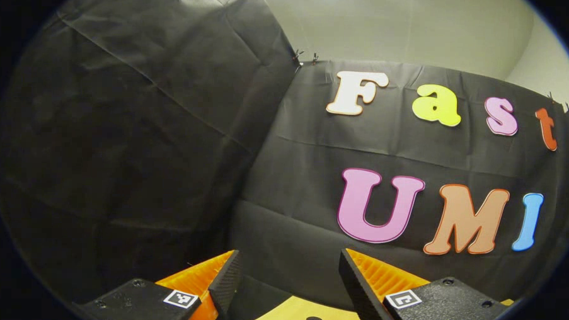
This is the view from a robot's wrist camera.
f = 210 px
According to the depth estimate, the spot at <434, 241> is seventeen inches from the camera.
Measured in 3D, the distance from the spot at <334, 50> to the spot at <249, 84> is twenty-nine inches.
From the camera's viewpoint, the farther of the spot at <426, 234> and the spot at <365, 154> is the spot at <365, 154>.
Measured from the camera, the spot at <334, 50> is forty-two inches away.
